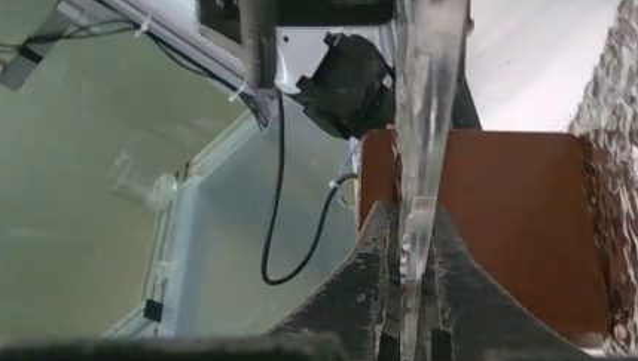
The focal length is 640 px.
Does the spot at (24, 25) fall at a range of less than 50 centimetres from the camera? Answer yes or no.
No
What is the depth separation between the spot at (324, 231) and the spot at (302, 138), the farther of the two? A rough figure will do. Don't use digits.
Sixteen centimetres
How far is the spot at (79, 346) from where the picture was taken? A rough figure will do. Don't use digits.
Four centimetres
